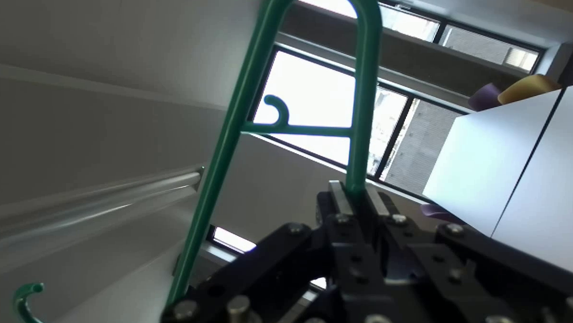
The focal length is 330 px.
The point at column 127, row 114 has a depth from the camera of 136 cm.
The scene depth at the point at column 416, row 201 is 341 cm.
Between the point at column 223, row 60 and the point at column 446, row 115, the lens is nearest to the point at column 223, row 60.
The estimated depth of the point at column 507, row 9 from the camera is 277 cm.
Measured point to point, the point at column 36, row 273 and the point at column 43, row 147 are 53 cm apart.
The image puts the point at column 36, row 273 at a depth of 123 cm.
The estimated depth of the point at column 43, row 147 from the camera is 105 cm.
